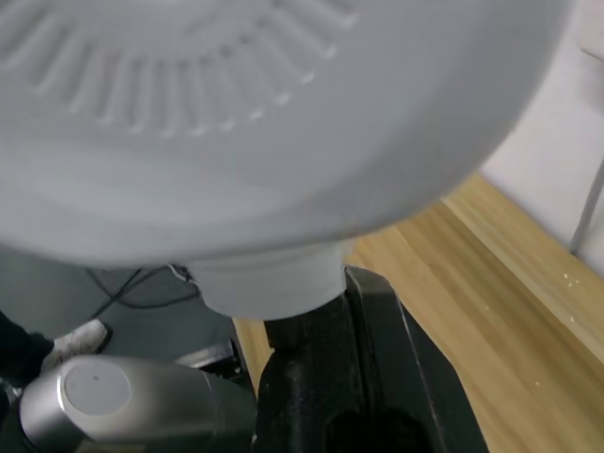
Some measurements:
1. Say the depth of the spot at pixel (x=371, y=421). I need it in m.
The spot at pixel (x=371, y=421) appears at a camera distance of 0.059 m.
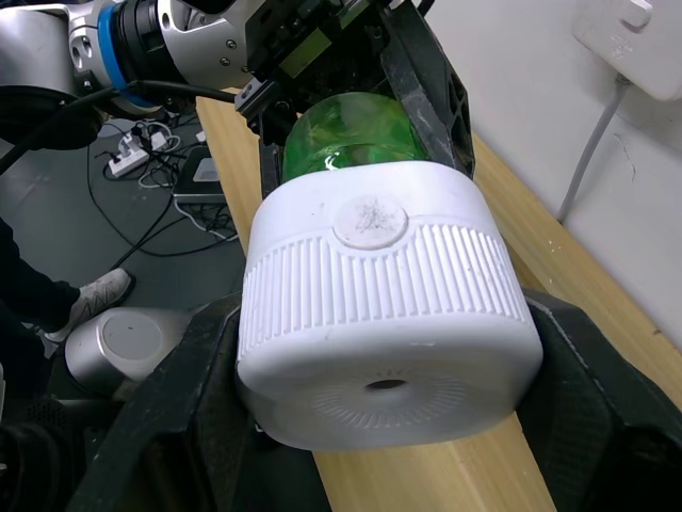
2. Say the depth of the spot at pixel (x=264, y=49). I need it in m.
The spot at pixel (x=264, y=49) appears at a camera distance of 0.129 m.
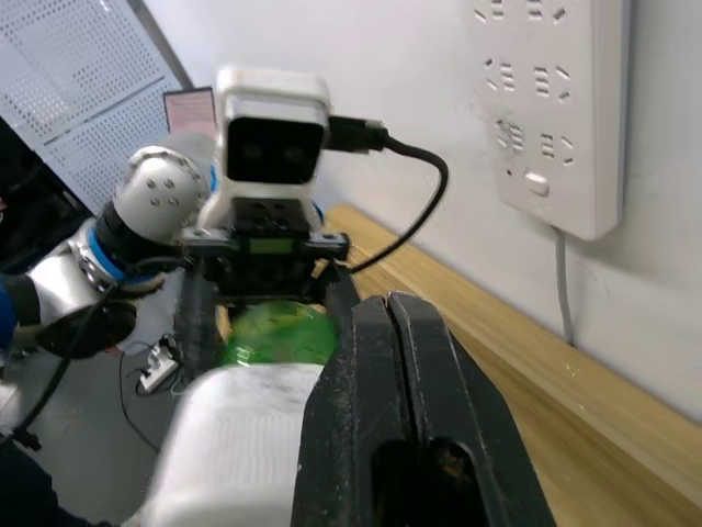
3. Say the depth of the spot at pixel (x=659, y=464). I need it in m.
The spot at pixel (x=659, y=464) appears at a camera distance of 0.318 m.
